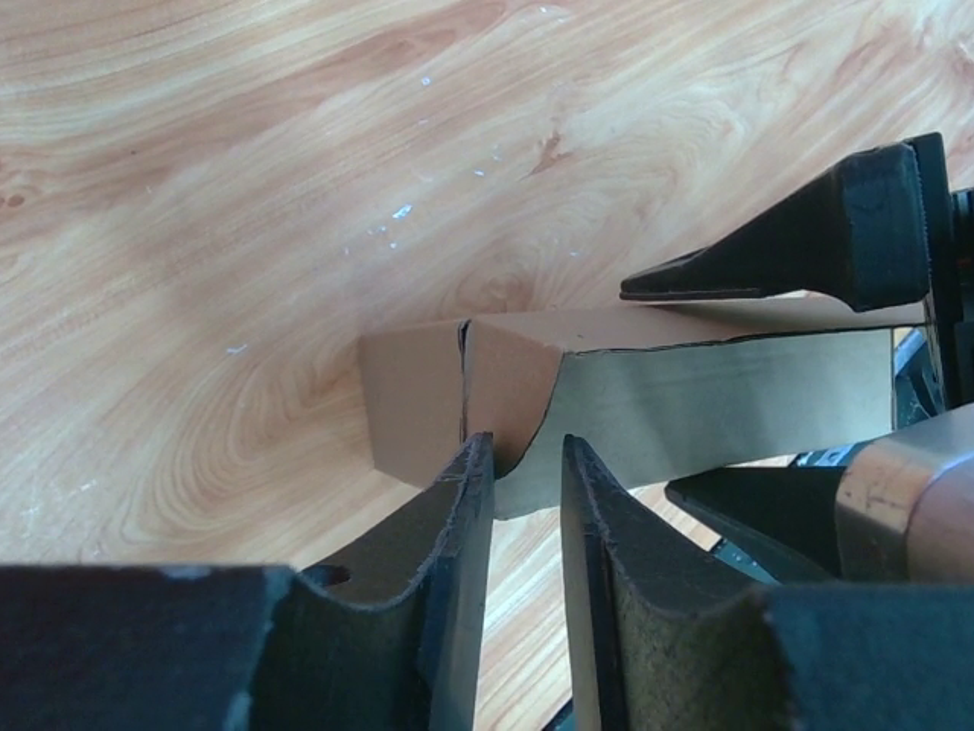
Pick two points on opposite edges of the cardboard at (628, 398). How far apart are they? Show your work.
True size ~ 17.8 cm
Opposite edges: (370, 434), (890, 363)
Apparent size = sqrt((890 - 370)**2 + (434 - 363)**2) = 525 px
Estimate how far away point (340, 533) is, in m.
0.24
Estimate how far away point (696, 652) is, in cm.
3.9
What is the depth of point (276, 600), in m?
0.03
